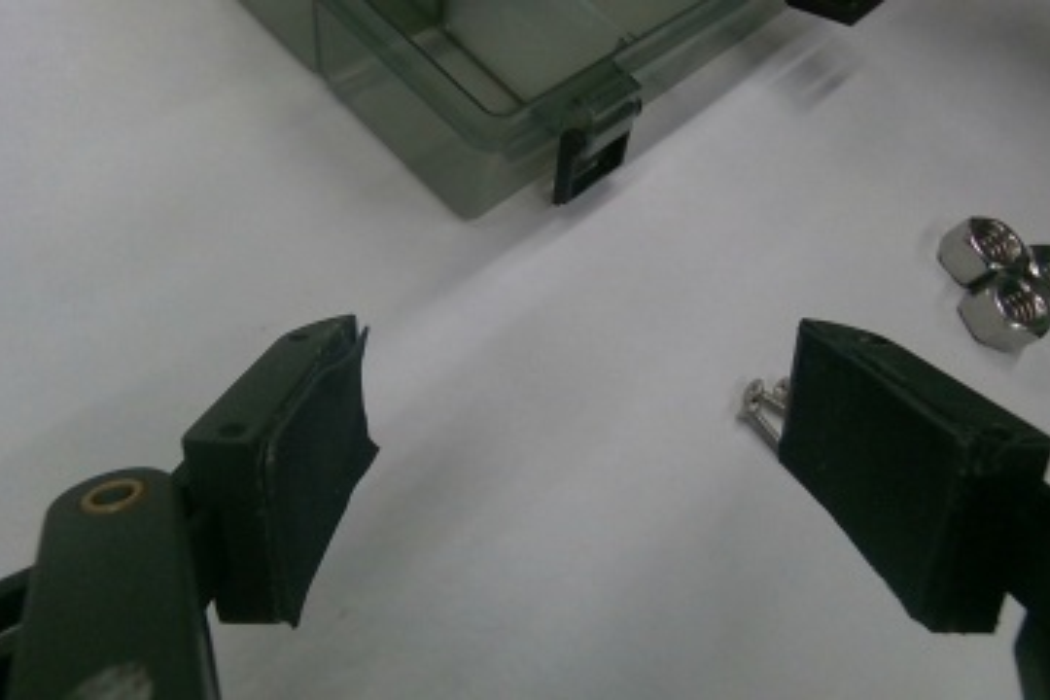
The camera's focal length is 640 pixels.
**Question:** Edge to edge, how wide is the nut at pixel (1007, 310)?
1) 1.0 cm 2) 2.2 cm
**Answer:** 2

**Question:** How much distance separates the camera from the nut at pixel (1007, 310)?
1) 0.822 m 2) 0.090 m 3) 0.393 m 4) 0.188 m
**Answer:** 4

